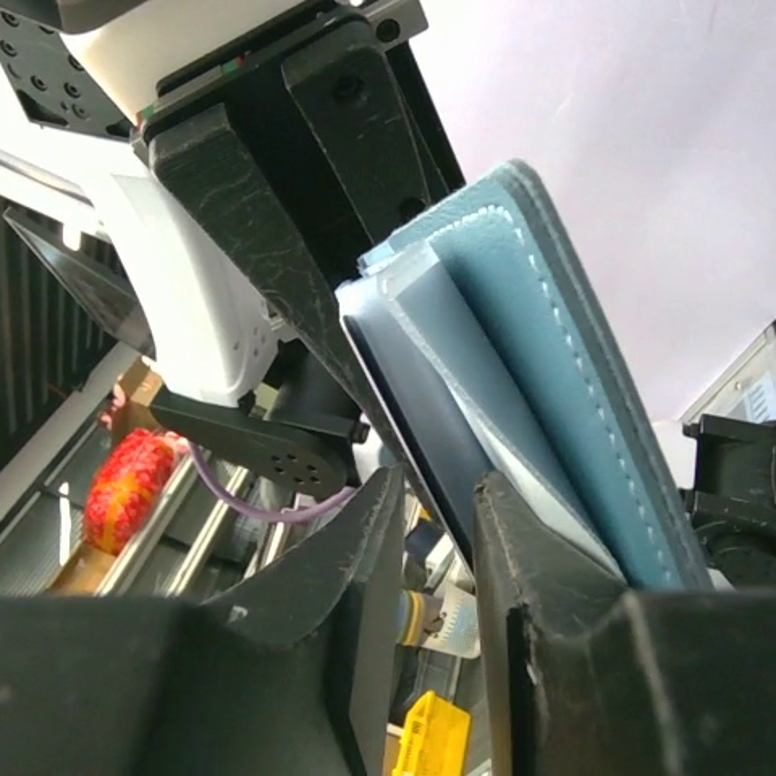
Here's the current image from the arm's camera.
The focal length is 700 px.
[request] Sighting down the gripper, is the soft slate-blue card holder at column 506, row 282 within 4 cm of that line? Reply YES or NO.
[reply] NO
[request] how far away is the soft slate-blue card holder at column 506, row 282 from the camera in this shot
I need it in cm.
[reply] Looking through the camera, the soft slate-blue card holder at column 506, row 282 is about 11.3 cm away.
